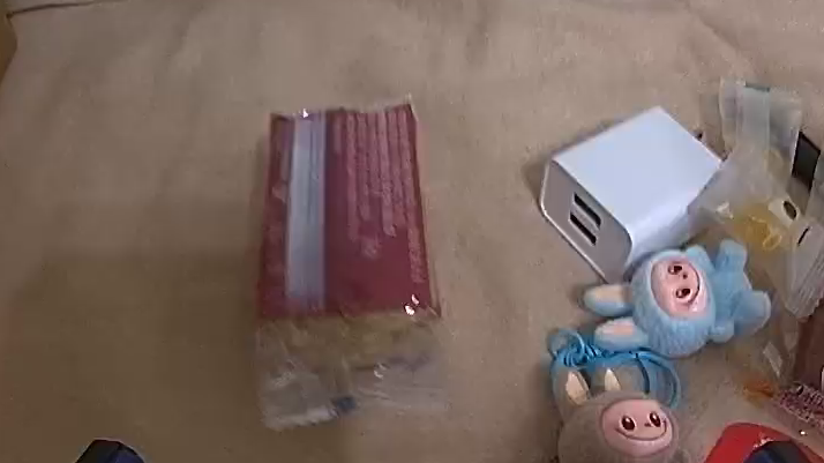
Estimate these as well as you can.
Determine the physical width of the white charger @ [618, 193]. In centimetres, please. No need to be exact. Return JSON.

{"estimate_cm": 5}

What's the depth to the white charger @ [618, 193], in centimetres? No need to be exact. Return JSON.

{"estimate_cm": 19}

